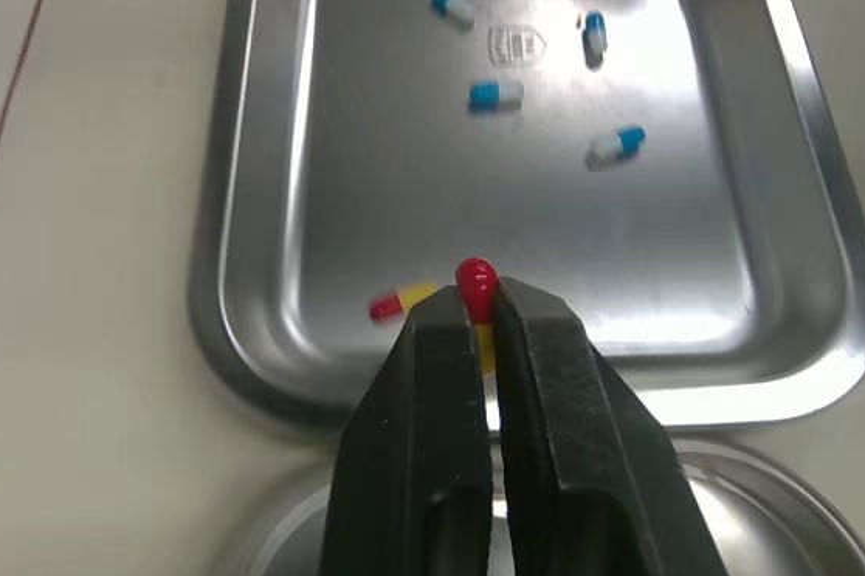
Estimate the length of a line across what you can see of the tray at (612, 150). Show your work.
Physical size ≈ 20.2 cm
Edge pixels: (210, 150), (839, 150)
Size in the image = 839 - 210 = 629 px
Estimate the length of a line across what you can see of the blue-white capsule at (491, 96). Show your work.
Physical size ≈ 2.0 cm
Edge pixels: (470, 96), (523, 96)
Size in the image = 523 - 470 = 53 px
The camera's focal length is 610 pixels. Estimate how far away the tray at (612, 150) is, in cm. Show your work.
Depth = focal length * physical size / size in the image = 610 * 20.2 / 629 = 19.6 cm
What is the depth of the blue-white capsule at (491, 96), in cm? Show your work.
Depth = focal length * physical size / size in the image = 610 * 2.0 / 53 = 23.0 cm
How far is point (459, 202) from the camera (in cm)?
21.4
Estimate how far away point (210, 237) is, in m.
0.186
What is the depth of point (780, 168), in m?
0.202
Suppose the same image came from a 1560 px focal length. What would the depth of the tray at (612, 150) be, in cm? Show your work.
Depth = focal length * physical size / size in the image = 1560 * 20.2 / 629 = 50.1 cm
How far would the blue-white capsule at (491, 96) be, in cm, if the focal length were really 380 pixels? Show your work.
Depth = focal length * physical size / size in the image = 380 * 2.0 / 53 = 14.3 cm
